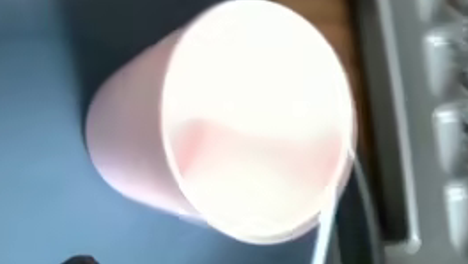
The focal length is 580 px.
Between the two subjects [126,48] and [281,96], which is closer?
[281,96]

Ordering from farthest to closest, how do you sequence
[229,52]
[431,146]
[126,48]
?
[431,146] → [126,48] → [229,52]

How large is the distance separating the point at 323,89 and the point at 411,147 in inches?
4.64

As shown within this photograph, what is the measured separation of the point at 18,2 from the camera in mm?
219

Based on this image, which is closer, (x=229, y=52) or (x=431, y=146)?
(x=229, y=52)

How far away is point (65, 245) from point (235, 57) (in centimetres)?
10.4

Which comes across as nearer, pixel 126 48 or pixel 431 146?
pixel 126 48

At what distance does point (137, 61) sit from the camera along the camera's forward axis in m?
0.203

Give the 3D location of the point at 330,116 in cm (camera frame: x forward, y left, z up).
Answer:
(20.7, -3.5, 0.6)

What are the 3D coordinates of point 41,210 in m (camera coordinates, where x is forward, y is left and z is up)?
(0.230, 0.072, -0.029)

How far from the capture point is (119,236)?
245 mm

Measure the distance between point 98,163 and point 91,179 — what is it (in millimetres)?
11

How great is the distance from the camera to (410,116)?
302 mm

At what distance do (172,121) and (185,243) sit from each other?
4.01 inches

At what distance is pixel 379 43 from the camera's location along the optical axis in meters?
0.312

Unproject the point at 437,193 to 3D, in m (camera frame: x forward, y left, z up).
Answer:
(0.294, -0.106, -0.032)

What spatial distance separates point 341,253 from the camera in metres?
0.316

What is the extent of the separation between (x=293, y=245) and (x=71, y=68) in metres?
0.117

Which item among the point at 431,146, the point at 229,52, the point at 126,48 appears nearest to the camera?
the point at 229,52

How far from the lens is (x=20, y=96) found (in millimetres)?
227

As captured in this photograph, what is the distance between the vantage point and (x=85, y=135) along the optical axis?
0.238 metres

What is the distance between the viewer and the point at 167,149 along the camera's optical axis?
165 millimetres
